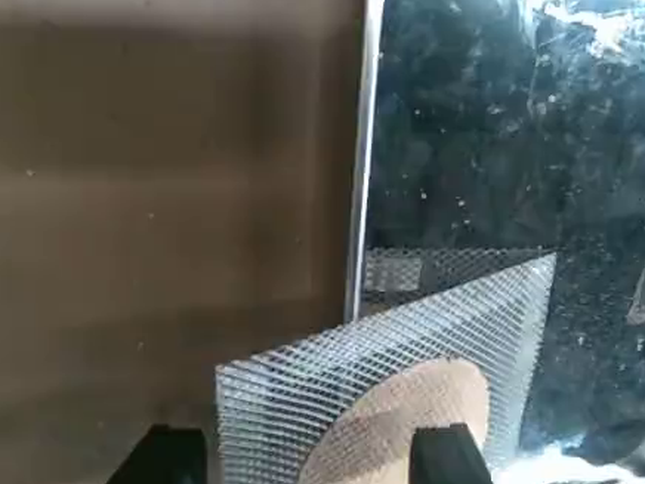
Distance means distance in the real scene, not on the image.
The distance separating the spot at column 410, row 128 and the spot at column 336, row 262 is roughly 0.043 metres.
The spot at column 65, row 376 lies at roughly 0.153 metres from the camera.
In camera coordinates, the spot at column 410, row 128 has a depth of 0.158 metres.
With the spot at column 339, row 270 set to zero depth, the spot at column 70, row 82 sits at -0.039 metres.
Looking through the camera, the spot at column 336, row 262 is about 0.167 metres away.
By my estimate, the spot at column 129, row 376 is 0.158 metres from the camera.
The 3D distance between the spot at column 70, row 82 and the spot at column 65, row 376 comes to 0.076 metres.
